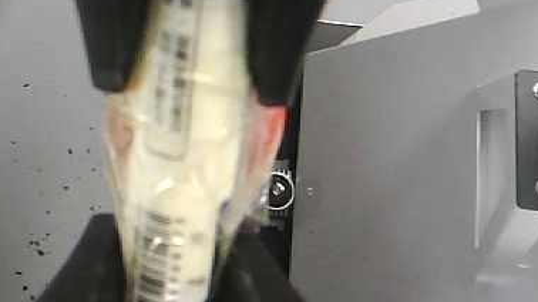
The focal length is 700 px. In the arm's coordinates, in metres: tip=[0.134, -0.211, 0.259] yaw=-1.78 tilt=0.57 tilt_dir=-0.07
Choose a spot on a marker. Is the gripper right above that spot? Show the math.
Marker: at (177, 168)
Spot straight below the gripper: (167, 268)
Offset right in the image ≈ 0.002 m
Offset up in the image ≈ 0.015 m
Image right, in the arm's axes = (cos(yaw), sin(yaw)) = (cos(-1.78), sin(-1.78)) = (-0.208, -0.978)
Image up, in the arm's axes = (-sin(yaw), cos(yaw)) = (0.978, -0.208)
Move = offset right × image right + offset up × image up = 0.002 × (-0.208, -0.978) + 0.015 × (0.978, -0.208) = (0.014, -0.005) m
Goal = tip + move = (0.134, -0.211) + (0.014, -0.005) = (0.148, -0.216) m
Length of the move = √(0.014² + (-0.005)²) = 0.015 m
Lined up (within 0.02 m)? 0.015 < 0.02, so yes
